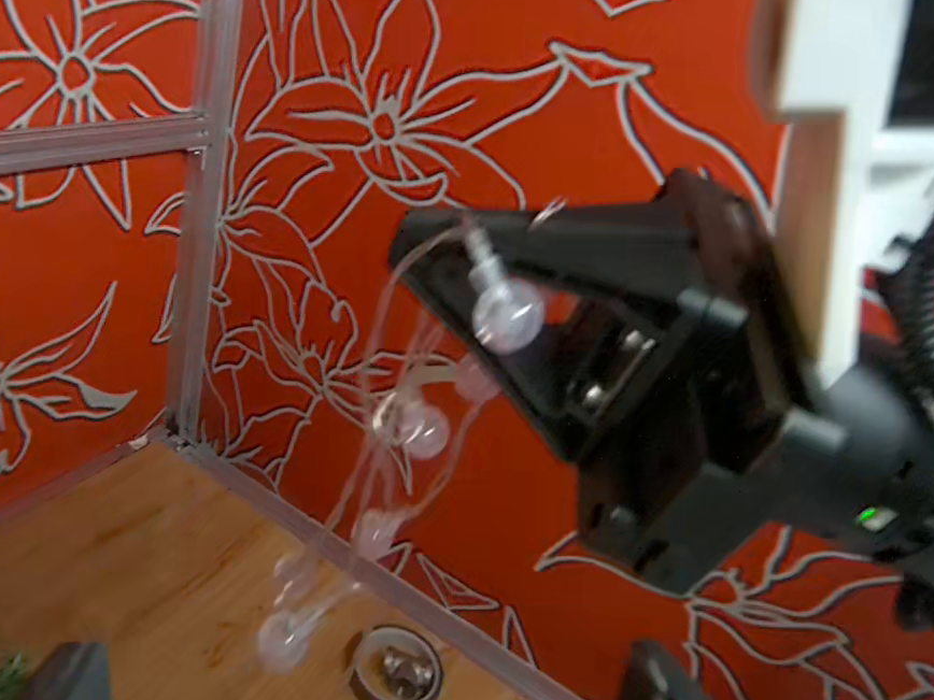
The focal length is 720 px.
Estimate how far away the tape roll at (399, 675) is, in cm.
68.9
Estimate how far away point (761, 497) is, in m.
0.181
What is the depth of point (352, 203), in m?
0.815
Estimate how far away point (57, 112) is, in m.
0.727
